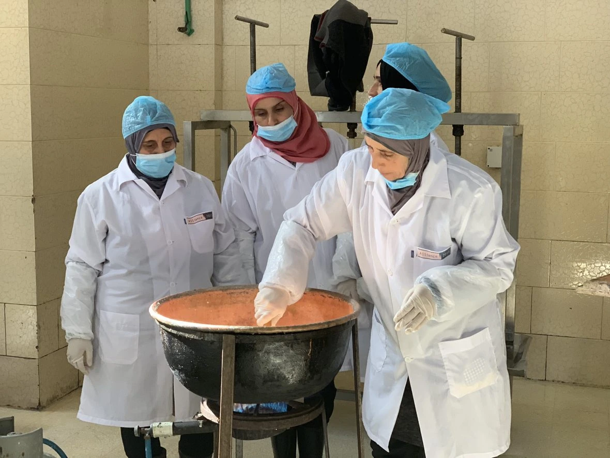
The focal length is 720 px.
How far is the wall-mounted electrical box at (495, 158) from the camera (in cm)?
334.0
